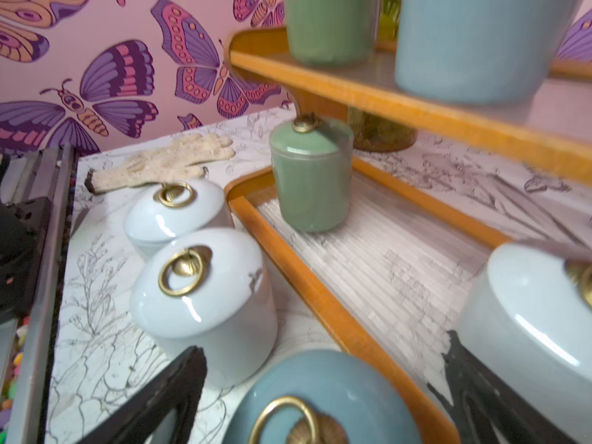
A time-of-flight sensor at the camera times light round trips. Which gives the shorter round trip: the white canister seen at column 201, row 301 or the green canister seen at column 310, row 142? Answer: the white canister
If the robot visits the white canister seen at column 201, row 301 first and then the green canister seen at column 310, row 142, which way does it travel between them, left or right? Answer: right
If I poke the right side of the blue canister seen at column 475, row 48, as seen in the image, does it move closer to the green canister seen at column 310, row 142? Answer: yes
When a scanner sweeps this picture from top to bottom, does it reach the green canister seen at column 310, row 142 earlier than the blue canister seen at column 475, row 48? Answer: no
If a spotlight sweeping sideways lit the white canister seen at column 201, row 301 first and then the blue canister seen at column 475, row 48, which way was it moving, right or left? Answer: right
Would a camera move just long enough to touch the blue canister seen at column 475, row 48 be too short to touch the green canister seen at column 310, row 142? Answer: yes
